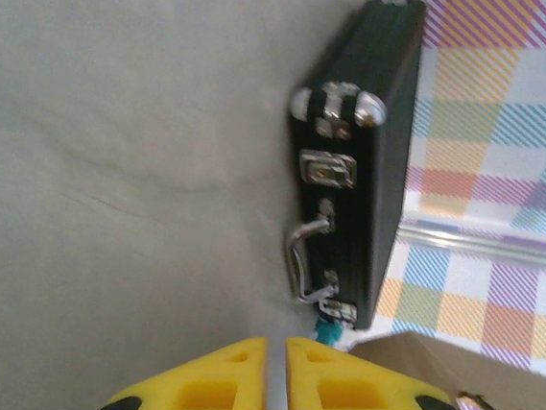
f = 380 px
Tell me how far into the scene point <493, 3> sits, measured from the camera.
0.387 metres
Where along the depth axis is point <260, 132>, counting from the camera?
0.237 metres
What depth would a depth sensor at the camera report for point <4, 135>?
0.100 metres
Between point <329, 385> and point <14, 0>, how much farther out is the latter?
0.028 metres
